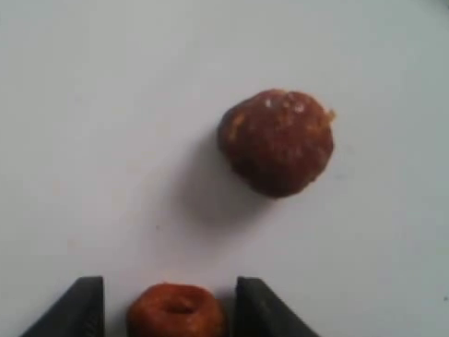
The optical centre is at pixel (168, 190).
Operator: Output the position of the reddish-brown date minus the position of the fingertips, along camera axes x right, y down, z forward, in centimetres.
Robot: (0.1, 0.2, -1.2)
